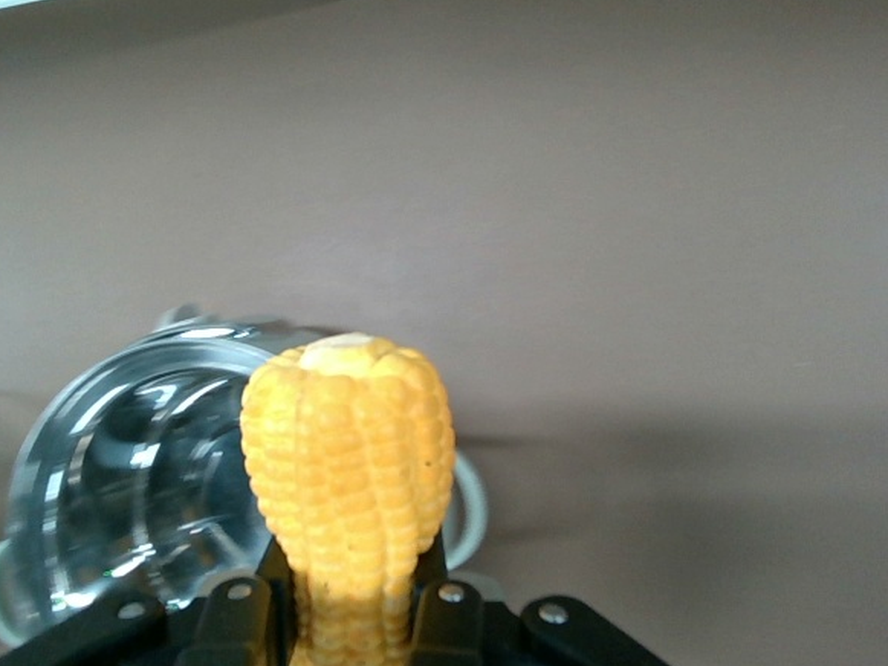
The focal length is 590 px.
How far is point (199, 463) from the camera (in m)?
0.402
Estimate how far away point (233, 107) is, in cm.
45.6
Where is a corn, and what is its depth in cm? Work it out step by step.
Location: (346, 414)
Endpoints: (269, 528), (446, 506)
Apparent size = sqrt((446 - 269)**2 + (528 - 506)**2) = 178 px
Actual size ~ 4.0 cm
Distance from the camera = focal length * actual size / apparent size = 590 * 4.0 / 178 = 13.3 cm
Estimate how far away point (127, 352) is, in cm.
32.3
